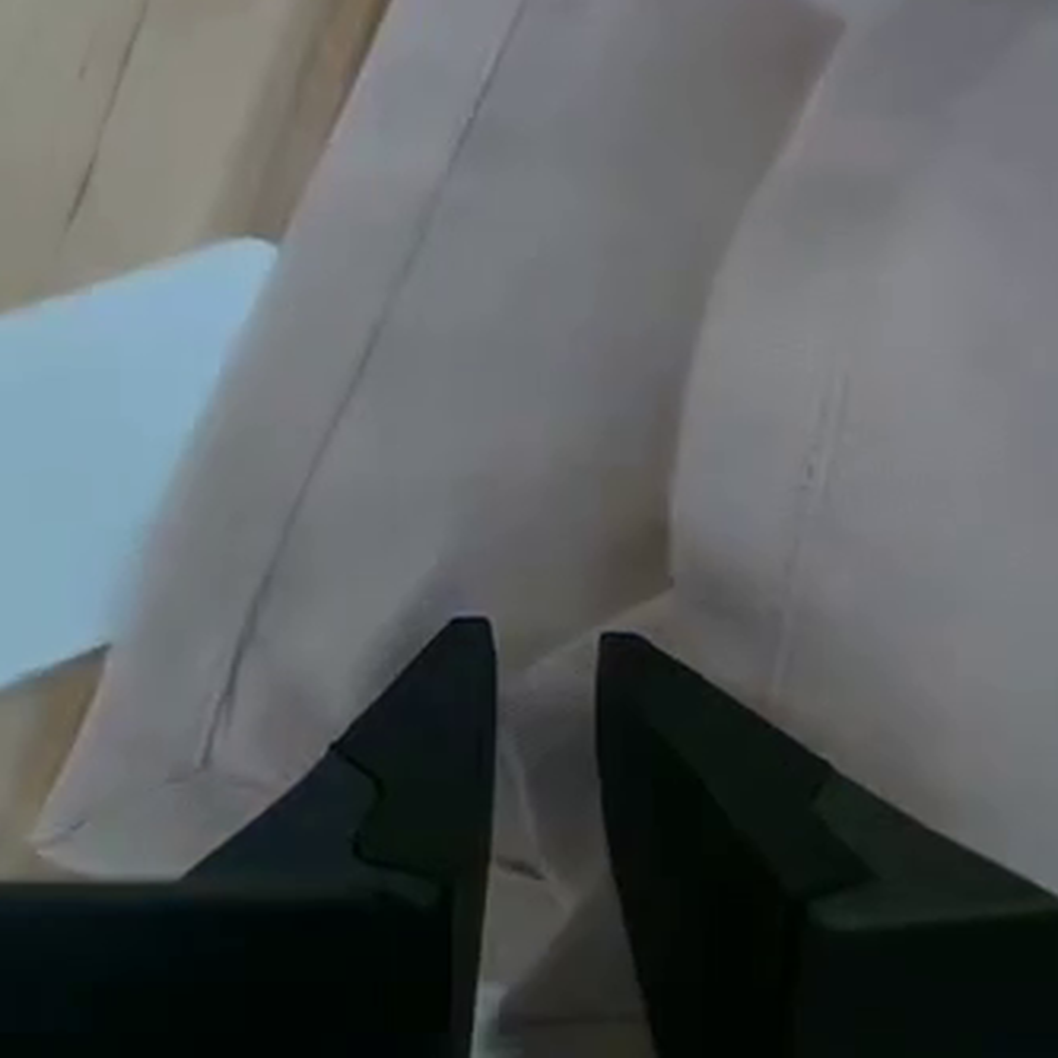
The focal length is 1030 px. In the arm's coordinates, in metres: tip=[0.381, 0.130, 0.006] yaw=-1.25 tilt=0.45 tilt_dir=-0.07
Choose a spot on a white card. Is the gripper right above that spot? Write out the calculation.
White card: at (36, 452)
Where the gripper would land: (529, 656)
Error right in the image ≈ -0.054 m
Error up in the image ≈ 0.022 m
Image right, in the arm's axes = (cos(yaw), sin(yaw)) = (cos(-1.25), sin(-1.25)) = (0.315, -0.949)
Image up, in the arm's axes = (-sin(yaw), cos(yaw)) = (0.949, 0.315)
Move = error right * image right + error up * image up = -0.054 * (0.315, -0.949) + 0.022 * (0.949, 0.315) = (0.004, 0.058) m
Target = tip + move = (0.381, 0.130) + (0.004, 0.058) = (0.385, 0.188) m
Distance to move = sqrt(0.004^2 + 0.058^2) = 0.058 m
Lined up (within 0.02 m)? 0.058 >= 0.02, so no
